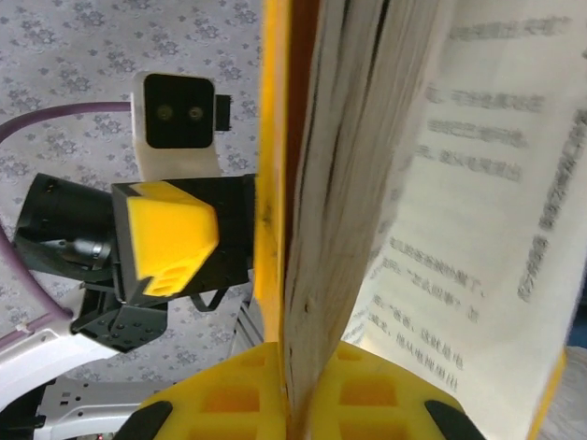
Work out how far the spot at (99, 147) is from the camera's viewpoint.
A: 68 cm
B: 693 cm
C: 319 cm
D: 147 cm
A
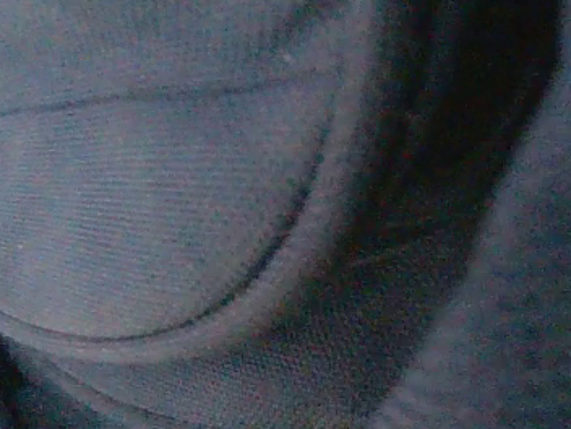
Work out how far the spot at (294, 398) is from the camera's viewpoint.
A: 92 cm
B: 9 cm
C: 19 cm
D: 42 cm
B
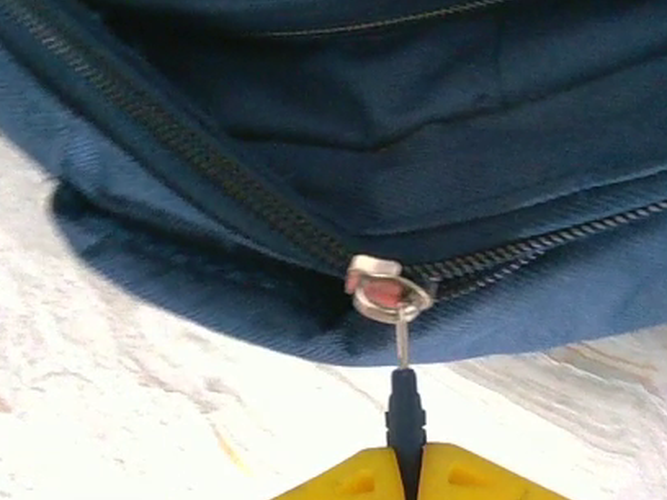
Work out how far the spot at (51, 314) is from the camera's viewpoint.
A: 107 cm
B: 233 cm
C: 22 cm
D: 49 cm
C
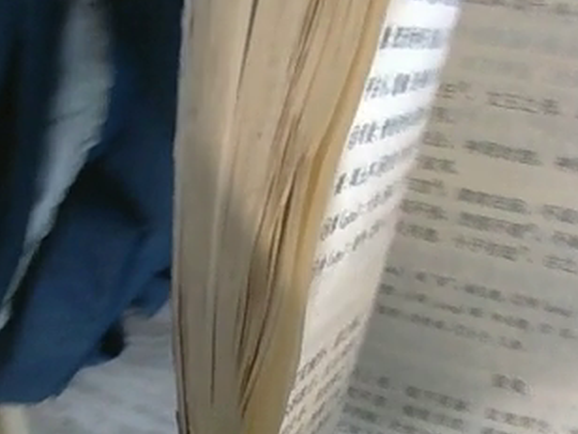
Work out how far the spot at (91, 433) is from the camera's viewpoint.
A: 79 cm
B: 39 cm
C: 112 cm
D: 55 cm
B
